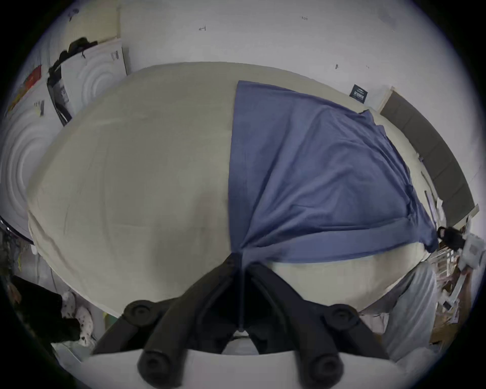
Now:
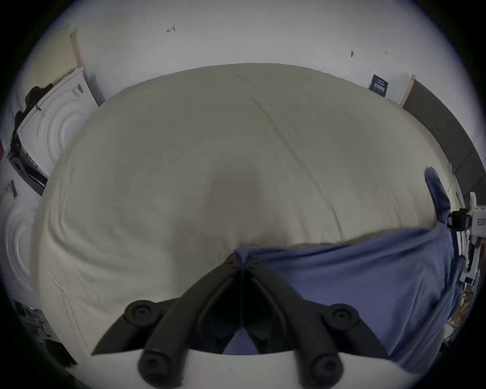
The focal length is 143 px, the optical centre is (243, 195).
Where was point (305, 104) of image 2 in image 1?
[282, 85]
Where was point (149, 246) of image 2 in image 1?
[206, 101]
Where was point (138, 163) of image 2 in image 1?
[196, 86]
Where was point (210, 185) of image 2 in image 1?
[234, 93]
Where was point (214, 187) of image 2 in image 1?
[236, 93]
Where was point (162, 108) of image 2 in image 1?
[202, 74]
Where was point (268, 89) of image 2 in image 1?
[263, 77]
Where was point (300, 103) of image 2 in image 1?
[279, 84]
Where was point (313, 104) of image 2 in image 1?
[287, 85]
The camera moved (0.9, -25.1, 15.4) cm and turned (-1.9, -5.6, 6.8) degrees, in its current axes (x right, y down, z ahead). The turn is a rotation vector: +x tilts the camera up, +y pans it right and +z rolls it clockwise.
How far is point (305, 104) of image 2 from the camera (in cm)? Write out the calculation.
Same point in image 1: (282, 85)
Lens distortion: too large to triangulate
Depth: about 22.7 cm
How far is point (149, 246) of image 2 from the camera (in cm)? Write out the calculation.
Same point in image 1: (206, 101)
Lens distortion: too large to triangulate
Depth: about 11.0 cm
